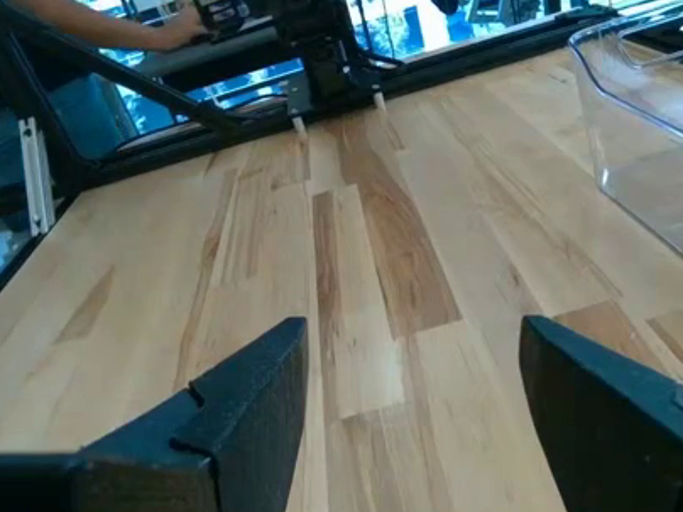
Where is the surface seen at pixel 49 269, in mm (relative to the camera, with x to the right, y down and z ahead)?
(-289, 13, 557)

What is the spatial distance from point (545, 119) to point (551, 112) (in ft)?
0.061

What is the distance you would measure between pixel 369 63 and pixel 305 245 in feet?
1.219

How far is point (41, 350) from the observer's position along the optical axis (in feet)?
1.412

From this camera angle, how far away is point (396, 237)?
417 millimetres

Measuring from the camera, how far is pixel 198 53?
1.057 meters

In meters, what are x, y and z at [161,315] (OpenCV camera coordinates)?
(-0.136, 0.044, 0.422)

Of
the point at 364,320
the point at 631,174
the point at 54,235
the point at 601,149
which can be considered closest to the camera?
the point at 364,320

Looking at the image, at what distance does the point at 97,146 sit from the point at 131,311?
0.466 metres

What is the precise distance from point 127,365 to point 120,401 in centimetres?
3.4

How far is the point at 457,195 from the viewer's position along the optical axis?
44.6cm

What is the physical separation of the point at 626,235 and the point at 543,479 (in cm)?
18.3

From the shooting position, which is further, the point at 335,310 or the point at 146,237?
the point at 146,237

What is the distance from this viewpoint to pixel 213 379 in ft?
0.256

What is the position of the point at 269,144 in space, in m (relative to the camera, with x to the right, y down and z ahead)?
(-0.089, -0.140, 0.688)

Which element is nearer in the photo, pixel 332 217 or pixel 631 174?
pixel 631 174

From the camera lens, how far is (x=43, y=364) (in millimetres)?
414

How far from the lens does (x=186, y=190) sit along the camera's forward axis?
2.093 ft

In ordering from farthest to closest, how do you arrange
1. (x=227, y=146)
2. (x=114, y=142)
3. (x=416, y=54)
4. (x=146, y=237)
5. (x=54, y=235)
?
(x=114, y=142) → (x=416, y=54) → (x=227, y=146) → (x=54, y=235) → (x=146, y=237)

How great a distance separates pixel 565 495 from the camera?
0.087 meters

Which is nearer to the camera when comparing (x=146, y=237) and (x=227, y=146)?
(x=146, y=237)

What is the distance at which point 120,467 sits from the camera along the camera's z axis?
42 millimetres

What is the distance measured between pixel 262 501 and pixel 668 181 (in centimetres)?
39.4
